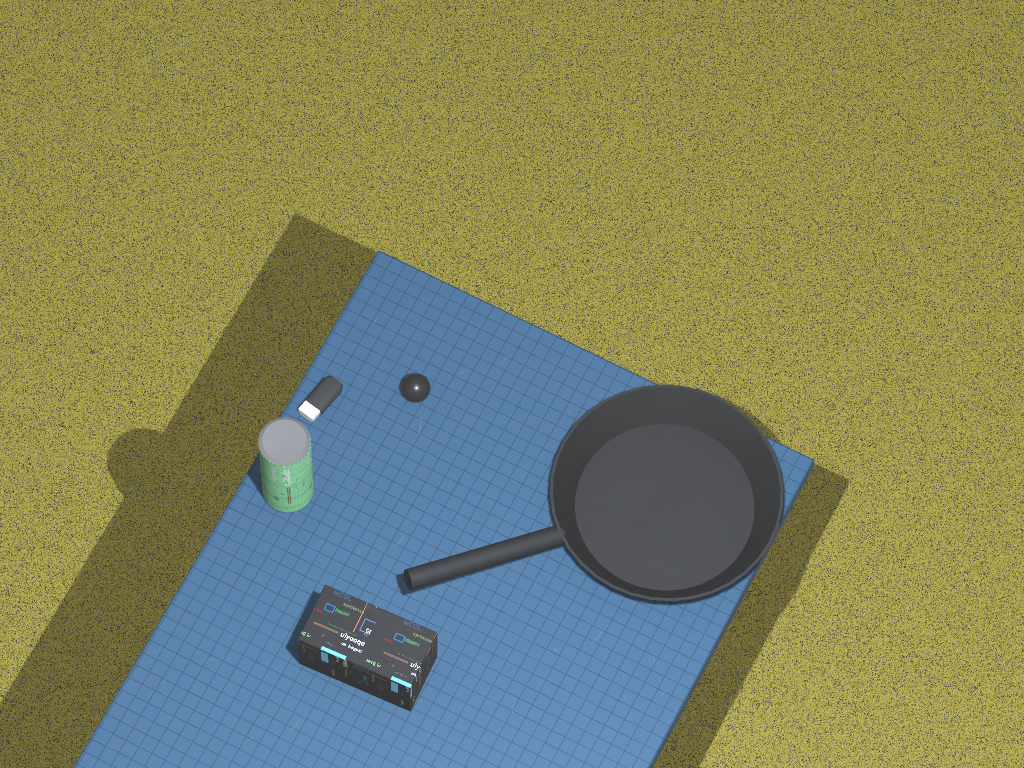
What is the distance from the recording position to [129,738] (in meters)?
4.55

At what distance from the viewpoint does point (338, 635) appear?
4518 millimetres

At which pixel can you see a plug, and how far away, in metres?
(321, 398), 4.685 metres

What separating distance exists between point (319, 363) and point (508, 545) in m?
0.30

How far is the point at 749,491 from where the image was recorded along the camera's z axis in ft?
15.30

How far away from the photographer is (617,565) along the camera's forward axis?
15.181ft

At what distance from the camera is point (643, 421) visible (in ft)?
15.38

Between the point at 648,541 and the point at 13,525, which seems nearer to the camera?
the point at 648,541

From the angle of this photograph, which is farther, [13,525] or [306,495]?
[13,525]

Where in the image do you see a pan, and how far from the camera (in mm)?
[651, 498], 4657 mm

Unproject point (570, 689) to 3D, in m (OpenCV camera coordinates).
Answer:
(0.060, 0.311, 4.577)

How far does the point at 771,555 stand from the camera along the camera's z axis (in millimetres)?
5487

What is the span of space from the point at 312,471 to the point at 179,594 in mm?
186

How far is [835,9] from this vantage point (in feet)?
18.99

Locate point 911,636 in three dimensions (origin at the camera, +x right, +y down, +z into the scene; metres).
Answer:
(0.484, 0.306, 5.449)

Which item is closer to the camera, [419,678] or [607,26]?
[419,678]

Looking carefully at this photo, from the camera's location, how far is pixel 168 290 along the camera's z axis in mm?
5614

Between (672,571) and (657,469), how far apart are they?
0.11 m

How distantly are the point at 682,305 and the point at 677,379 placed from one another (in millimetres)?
101
